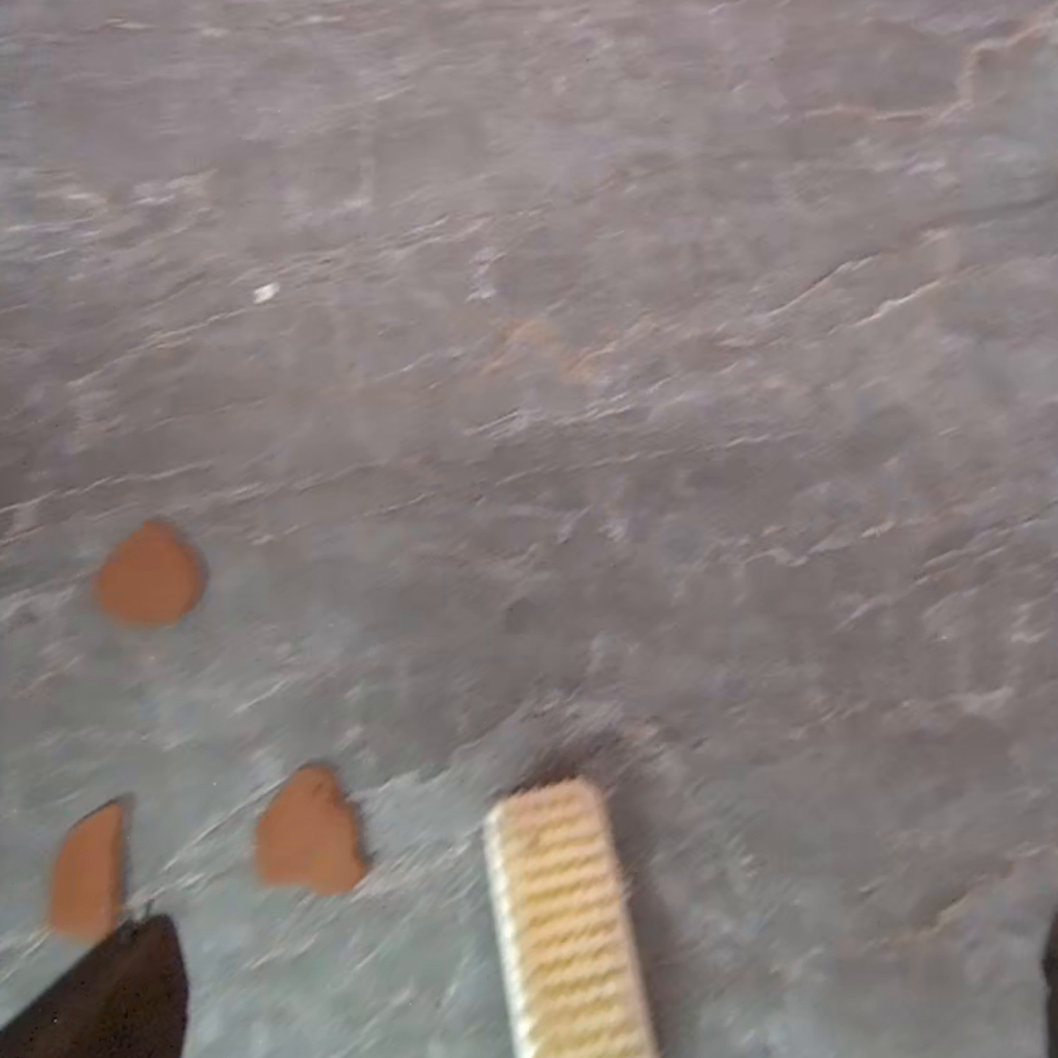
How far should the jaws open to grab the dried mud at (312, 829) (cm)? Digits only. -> 3.0
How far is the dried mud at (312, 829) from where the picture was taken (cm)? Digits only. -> 26.6
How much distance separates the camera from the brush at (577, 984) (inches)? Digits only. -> 9.2
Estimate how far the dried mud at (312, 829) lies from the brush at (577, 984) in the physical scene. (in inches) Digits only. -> 3.5
